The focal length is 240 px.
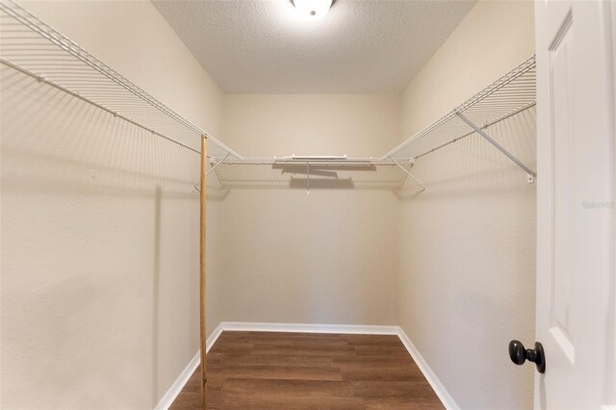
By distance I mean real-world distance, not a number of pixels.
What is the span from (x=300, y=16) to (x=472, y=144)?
4.31ft

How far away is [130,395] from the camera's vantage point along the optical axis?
4.24ft

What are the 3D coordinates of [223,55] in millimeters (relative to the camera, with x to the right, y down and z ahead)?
(-669, -1189, 1936)

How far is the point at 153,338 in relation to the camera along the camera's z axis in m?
1.48

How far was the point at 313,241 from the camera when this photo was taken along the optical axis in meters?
2.62

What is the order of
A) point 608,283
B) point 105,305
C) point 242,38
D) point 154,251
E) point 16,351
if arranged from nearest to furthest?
1. point 608,283
2. point 16,351
3. point 105,305
4. point 154,251
5. point 242,38

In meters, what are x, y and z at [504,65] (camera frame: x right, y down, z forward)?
(0.95, -0.67, 1.18)

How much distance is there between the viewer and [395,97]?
2627 mm

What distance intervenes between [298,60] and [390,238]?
1914 mm

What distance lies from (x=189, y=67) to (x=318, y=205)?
1652 mm

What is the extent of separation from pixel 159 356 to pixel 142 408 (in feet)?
0.83

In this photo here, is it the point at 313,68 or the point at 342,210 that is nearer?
the point at 313,68

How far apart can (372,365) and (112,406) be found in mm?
1781

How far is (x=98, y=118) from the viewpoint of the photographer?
1.07 meters

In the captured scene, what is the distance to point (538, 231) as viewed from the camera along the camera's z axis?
2.17 feet

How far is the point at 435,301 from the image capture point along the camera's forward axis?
185 cm

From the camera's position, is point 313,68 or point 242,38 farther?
point 313,68

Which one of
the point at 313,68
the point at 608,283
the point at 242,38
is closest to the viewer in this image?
the point at 608,283

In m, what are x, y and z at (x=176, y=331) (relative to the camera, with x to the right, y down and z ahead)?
(-0.93, 0.90, 1.73)

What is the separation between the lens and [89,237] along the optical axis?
3.41 ft

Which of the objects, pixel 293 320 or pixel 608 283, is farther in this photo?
pixel 293 320

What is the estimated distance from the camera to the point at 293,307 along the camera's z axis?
8.57 ft

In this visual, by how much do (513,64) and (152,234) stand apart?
206 cm
